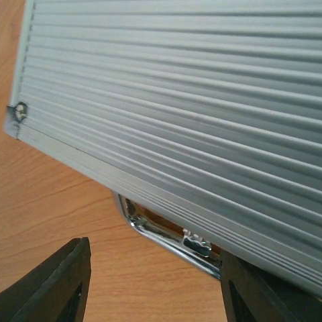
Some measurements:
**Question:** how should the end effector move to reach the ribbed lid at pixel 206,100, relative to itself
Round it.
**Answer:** 1 cm to the right, 5 cm up and 0 cm forward

